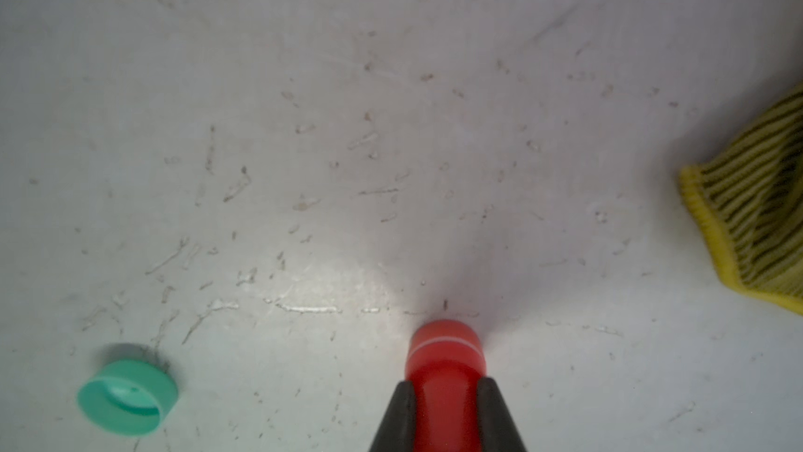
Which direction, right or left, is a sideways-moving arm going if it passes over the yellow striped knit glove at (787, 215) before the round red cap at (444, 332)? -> left
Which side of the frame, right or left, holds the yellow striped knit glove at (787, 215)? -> right
